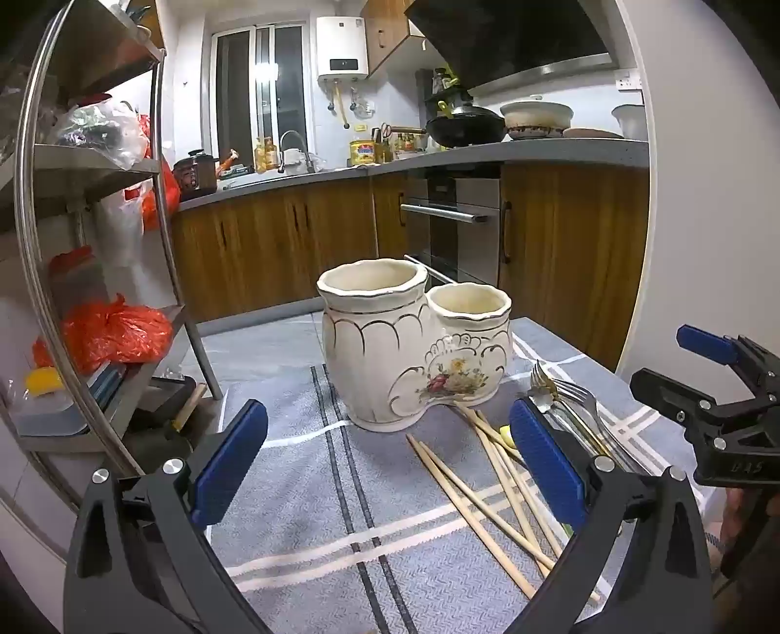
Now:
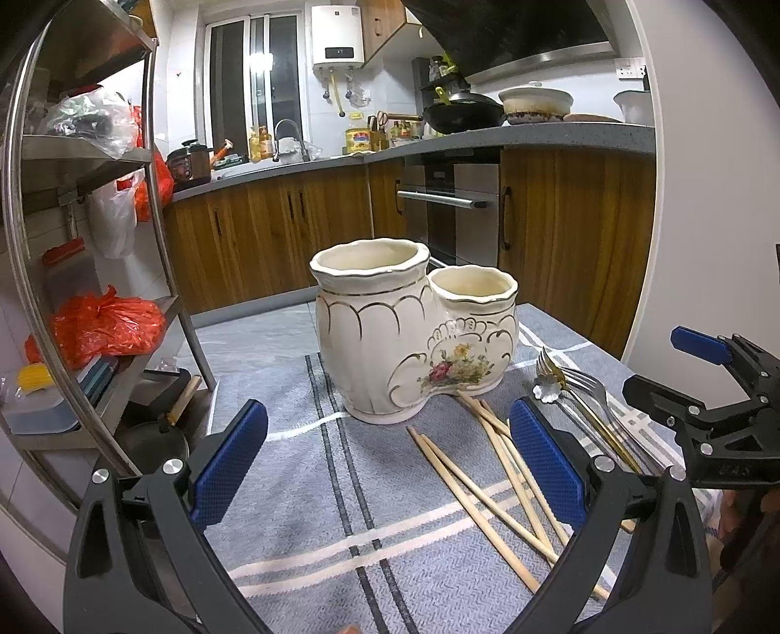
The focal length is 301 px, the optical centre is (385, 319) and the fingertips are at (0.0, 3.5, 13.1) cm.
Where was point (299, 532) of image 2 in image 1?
[304, 529]
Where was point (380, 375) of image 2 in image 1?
[382, 387]
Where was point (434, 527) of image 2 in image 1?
[429, 526]
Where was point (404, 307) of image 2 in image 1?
[403, 324]
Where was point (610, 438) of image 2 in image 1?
[600, 446]
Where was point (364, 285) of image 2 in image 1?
[367, 304]
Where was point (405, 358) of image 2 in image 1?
[405, 371]
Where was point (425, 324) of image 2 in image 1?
[423, 340]
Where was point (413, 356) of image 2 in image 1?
[411, 369]
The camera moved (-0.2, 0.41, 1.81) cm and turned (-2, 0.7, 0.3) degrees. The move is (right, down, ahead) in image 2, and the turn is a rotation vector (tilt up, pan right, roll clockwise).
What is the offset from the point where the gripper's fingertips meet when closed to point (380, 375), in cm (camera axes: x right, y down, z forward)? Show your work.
Match in image 1: (382, 387)
Lens distortion: small
With the camera's turn undone = (382, 387) rotated by (2, -0.7, -0.3) degrees = (379, 376)
Shift in x = 379 - 380 = -1 px, too small to triangulate
Depth by eye: about 20.2 cm
Right of the camera = (x - centre x) * depth / focal length = (380 - 385) * 20.2 / 301 = -0.3 cm
Down from the camera = (y - centre y) * depth / focal length = (375 - 319) * 20.2 / 301 = 3.8 cm
From the fingertips = (right, down, depth) - fingertips = (-0.3, 3.8, 20.2) - (0.0, 3.5, 13.1) = (-0.3, 0.3, 7.1) cm
Between the fingers? no
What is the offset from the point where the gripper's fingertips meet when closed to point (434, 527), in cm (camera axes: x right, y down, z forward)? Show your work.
Match in image 1: (429, 526)
Lens distortion: too large to triangulate
Depth by eye: about 15.4 cm
Right of the camera: about 3.1 cm
Down from the camera: about 13.0 cm
From the fingertips = (right, down, depth) - fingertips = (3.1, 13.0, 15.4) - (0.0, 3.5, 13.1) = (3.1, 9.5, 2.3) cm
Between the fingers? no
